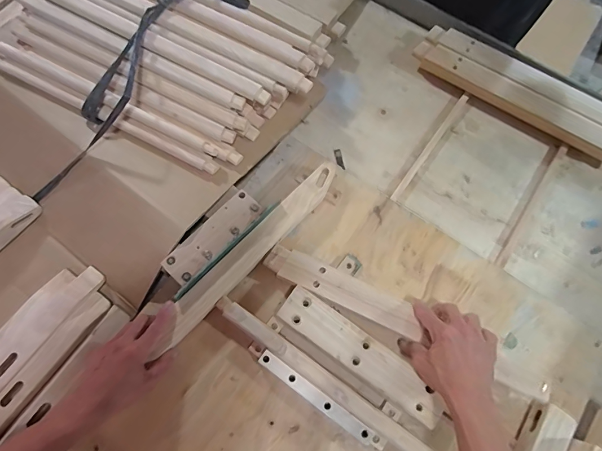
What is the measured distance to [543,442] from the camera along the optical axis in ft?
1.781

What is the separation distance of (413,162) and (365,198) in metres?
0.145

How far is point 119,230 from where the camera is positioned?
58.1cm

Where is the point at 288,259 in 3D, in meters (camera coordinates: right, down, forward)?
(-0.021, 0.052, 0.586)

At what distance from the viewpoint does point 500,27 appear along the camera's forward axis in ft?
2.608

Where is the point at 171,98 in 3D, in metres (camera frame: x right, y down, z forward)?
(-0.209, -0.204, 0.599)

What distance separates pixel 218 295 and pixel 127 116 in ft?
1.046

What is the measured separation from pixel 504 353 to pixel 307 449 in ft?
1.075

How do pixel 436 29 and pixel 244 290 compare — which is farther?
pixel 436 29

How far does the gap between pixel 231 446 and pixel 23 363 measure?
0.320 m

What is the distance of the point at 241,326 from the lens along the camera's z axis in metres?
0.558

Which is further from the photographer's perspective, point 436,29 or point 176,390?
point 436,29

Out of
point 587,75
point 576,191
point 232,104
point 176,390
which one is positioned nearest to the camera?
point 176,390

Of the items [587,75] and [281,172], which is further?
[587,75]

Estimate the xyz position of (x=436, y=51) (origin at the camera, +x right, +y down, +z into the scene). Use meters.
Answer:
(0.264, -0.344, 0.790)

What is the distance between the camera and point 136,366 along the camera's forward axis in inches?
18.40

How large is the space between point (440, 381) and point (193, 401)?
1.093ft

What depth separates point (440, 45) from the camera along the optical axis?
795 millimetres

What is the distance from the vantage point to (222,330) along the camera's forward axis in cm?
57.1

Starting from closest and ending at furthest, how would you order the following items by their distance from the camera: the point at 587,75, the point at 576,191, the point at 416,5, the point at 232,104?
the point at 232,104, the point at 576,191, the point at 416,5, the point at 587,75

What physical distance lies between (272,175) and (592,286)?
56.9cm

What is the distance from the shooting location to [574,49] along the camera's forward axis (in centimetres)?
165.2

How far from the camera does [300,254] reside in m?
0.595
